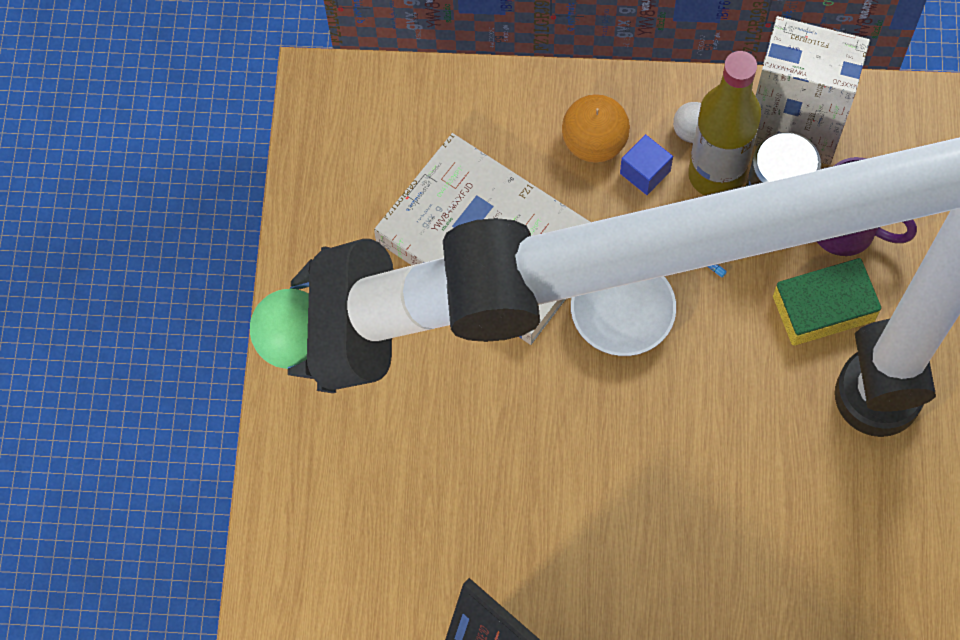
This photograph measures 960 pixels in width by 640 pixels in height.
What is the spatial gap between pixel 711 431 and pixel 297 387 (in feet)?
1.37

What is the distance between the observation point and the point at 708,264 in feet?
4.47

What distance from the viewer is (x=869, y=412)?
182.1 centimetres

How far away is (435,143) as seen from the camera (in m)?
1.98

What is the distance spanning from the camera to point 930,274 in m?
1.54

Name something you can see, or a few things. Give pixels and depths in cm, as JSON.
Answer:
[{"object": "ball", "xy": [281, 327], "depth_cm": 151.5}, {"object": "bowl", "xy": [626, 316], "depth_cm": 189.5}]

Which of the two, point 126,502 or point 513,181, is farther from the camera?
point 126,502

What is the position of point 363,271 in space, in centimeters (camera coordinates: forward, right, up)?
(147.5, -9.2, 3.8)

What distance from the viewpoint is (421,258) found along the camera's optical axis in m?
1.89

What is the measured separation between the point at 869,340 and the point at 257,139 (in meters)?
1.30

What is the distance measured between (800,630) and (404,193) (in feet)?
1.94

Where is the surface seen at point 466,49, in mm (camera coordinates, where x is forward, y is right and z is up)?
(2546, -18, 369)

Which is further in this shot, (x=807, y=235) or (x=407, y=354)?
(x=407, y=354)

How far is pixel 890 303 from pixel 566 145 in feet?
1.21

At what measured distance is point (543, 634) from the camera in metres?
1.78

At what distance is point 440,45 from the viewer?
2540mm

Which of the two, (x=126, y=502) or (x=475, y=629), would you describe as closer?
(x=475, y=629)

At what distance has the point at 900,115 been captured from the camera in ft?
6.48
